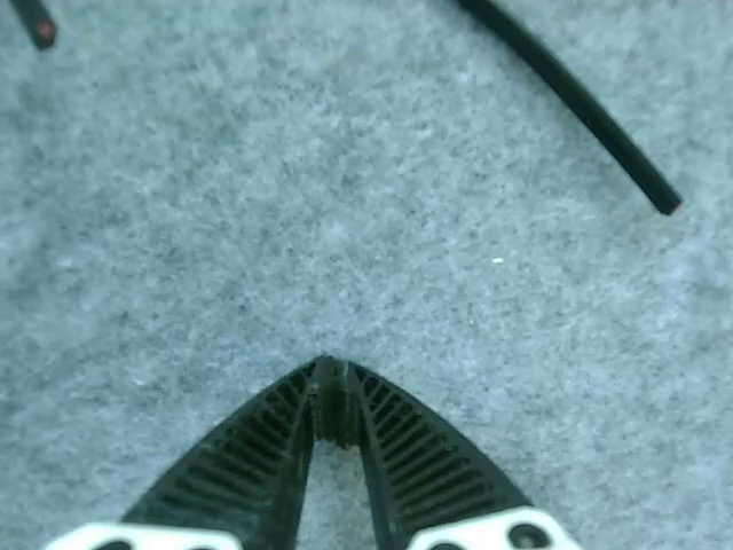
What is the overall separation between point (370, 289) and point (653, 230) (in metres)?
0.064

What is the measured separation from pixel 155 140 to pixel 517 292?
0.277 feet

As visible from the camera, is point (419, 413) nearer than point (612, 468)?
Yes

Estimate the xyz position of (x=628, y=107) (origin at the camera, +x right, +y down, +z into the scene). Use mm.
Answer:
(53, -36, 110)

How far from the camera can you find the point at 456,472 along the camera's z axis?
0.087 meters

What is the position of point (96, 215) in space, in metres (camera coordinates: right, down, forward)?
(-0.060, -0.013, 0.110)

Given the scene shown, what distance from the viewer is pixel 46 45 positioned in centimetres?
10.4

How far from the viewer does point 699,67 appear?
0.109m

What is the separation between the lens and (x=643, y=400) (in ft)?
0.396

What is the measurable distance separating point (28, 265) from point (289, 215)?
0.188 feet

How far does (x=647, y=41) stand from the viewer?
108 mm

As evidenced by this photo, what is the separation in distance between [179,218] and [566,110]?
8.6cm

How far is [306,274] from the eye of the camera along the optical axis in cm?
11.4

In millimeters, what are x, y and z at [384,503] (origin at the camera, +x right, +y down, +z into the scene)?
(1, 36, 81)

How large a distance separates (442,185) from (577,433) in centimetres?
6.6

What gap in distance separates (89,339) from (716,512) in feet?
0.504

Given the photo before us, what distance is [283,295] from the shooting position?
0.115 meters

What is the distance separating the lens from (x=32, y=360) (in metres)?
0.115

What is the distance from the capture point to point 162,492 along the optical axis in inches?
3.24
